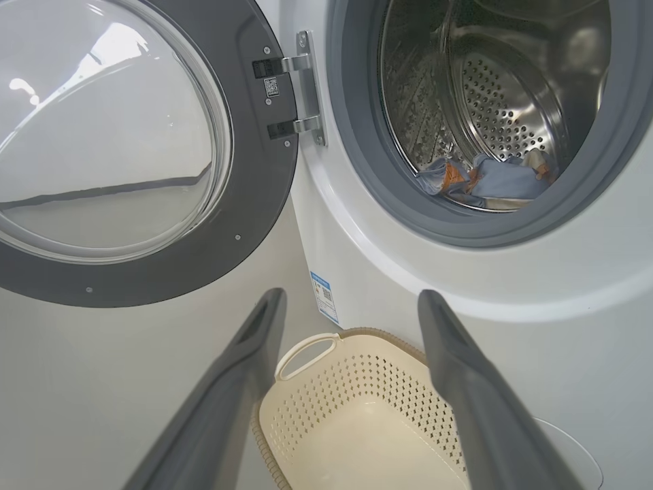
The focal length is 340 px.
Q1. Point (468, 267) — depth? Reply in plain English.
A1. Close to 0.362 meters.

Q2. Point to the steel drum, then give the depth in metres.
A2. (506, 102), 0.550 meters

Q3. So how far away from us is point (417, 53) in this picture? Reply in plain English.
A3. Looks like 0.556 meters.

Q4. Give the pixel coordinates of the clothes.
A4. (492, 180)

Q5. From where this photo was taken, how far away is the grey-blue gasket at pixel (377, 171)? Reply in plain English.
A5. Somewhere near 0.430 meters.

